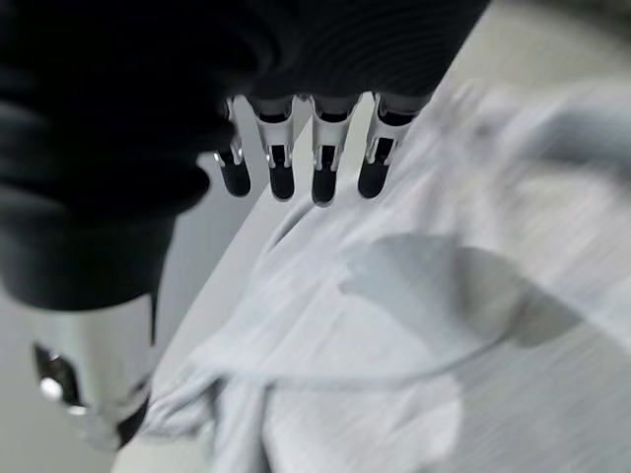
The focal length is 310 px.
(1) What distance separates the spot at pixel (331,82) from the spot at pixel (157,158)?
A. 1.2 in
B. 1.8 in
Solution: B
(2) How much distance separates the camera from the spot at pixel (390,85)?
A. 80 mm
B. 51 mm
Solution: A
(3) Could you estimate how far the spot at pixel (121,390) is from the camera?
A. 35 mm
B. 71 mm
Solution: B
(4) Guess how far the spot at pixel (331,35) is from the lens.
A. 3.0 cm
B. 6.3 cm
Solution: B
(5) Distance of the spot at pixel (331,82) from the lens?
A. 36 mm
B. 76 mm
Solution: B
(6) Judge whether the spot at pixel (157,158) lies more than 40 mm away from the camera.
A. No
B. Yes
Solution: B
